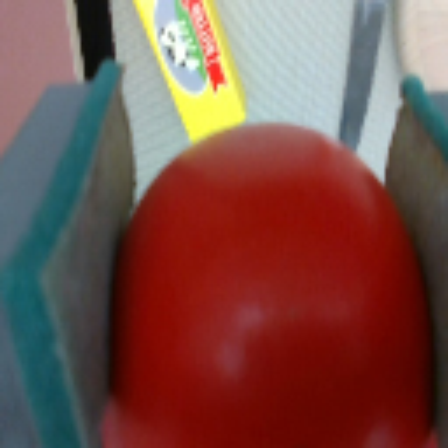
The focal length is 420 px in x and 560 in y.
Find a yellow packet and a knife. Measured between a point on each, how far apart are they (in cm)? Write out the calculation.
Yellow packet: pixel (187, 36), depth ≈ 23.2 cm
Knife: pixel (369, 15), depth ≈ 23.0 cm
Offset in the image plane ≈ 9.8 cm
Depth offset = 23.2 - 23.0 = 0.2 cm
Distance = √(offset in the image plane² + depth offset²) = √(9.8² + 0.2²) = 9.8 cm
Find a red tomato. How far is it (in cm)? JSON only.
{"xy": [271, 292], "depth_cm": 5.7}
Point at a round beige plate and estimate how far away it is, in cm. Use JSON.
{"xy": [425, 47], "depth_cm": 22.5}
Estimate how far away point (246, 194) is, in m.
0.062
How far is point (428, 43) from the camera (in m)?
0.225
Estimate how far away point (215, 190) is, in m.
0.064
